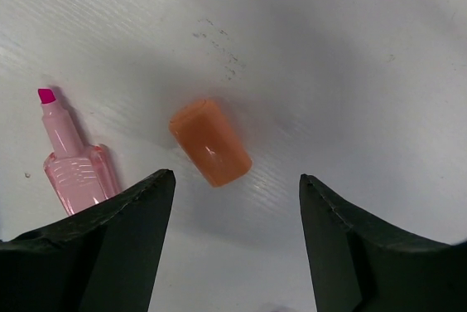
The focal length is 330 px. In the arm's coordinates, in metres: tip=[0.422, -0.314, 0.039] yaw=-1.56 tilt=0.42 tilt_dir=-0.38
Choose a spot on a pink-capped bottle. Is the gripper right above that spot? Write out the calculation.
Pink-capped bottle: pixel (79, 171)
Going straight down, the gripper lands at: (232, 173)
Offset right in the picture ≈ -0.071 m
Offset up in the picture ≈ 0.003 m
Picture right, in the arm's axes = (cos(yaw), sin(yaw)) = (cos(-1.56), sin(-1.56)) = (0.011, -1.000)
Picture up, in the arm's axes = (-sin(yaw), cos(yaw)) = (1.000, 0.011)
Move = offset right × picture right + offset up × picture up = -0.071 × (0.011, -1.000) + 0.003 × (1.000, 0.011) = (0.002, 0.071) m
Target = tip + move = (0.422, -0.314) + (0.002, 0.071) = (0.424, -0.243) m
Length of the move = √(0.002² + 0.071²) = 0.071 m
Lined up (within 0.02 m)? 0.071 ≥ 0.02, so no
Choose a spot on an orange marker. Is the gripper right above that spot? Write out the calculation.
Orange marker: pixel (200, 128)
Going straight down, the gripper lands at: (232, 173)
Offset right in the picture ≈ -0.014 m
Offset up in the picture ≈ 0.024 m
Picture right, in the arm's axes = (cos(yaw), sin(yaw)) = (cos(-1.56), sin(-1.56)) = (0.011, -1.000)
Picture up, in the arm's axes = (-sin(yaw), cos(yaw)) = (1.000, 0.011)
Move = offset right × picture right + offset up × picture up = -0.014 × (0.011, -1.000) + 0.024 × (1.000, 0.011) = (0.024, 0.014) m
Target = tip + move = (0.422, -0.314) + (0.024, 0.014) = (0.446, -0.300) m
Length of the move = √(0.024² + 0.014²) = 0.028 m
Lined up (within 0.02 m)? 0.028 ≥ 0.02, so no
